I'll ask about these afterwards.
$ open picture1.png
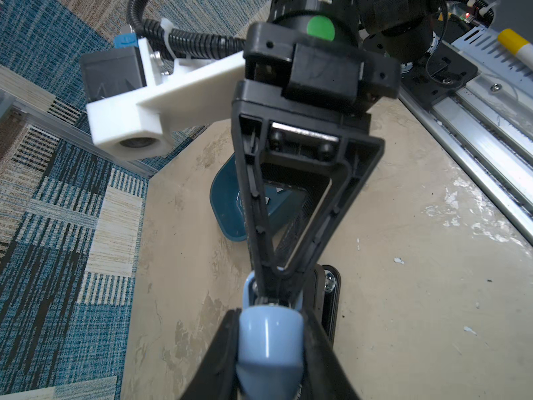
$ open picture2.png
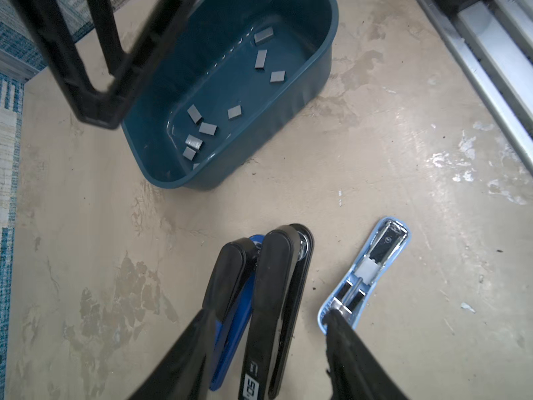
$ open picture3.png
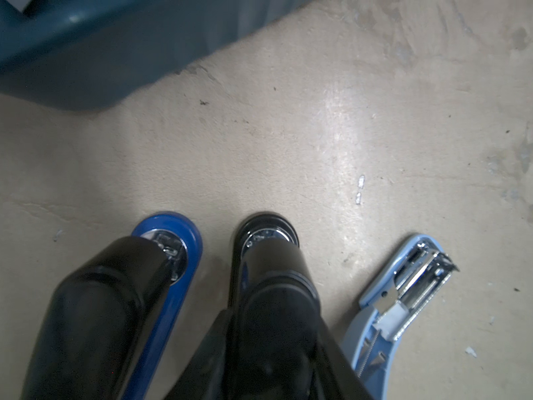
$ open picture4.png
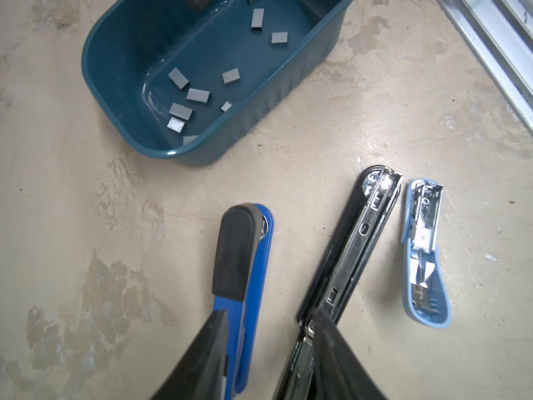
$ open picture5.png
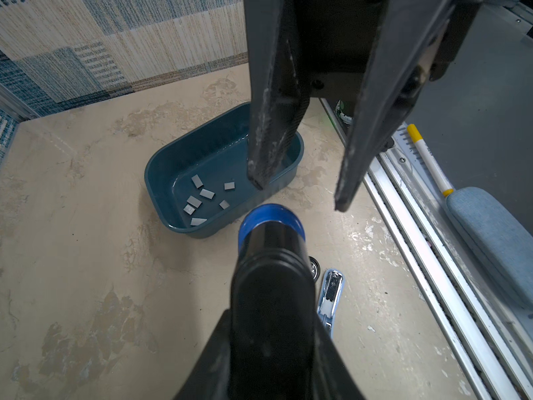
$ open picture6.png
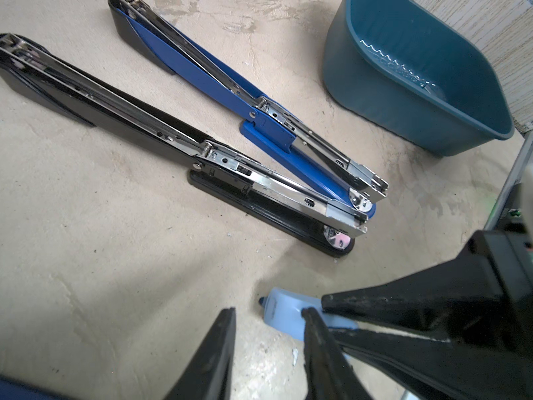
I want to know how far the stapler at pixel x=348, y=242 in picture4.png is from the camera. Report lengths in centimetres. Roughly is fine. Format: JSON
{"result_cm": 18}
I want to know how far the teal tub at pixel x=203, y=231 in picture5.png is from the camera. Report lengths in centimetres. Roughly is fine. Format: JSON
{"result_cm": 32}
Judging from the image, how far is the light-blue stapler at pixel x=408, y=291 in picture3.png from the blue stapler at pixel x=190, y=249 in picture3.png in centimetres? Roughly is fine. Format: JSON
{"result_cm": 12}
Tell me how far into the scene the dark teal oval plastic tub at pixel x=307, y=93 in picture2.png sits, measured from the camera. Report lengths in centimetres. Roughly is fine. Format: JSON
{"result_cm": 23}
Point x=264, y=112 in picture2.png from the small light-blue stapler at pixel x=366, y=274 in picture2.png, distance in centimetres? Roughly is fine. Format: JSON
{"result_cm": 16}
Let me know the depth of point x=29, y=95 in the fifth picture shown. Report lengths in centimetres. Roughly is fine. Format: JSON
{"result_cm": 57}
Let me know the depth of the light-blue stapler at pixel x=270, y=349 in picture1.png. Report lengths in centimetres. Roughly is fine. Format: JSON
{"result_cm": 7}
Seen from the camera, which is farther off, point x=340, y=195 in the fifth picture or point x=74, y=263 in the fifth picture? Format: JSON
{"result": "point x=74, y=263 in the fifth picture"}
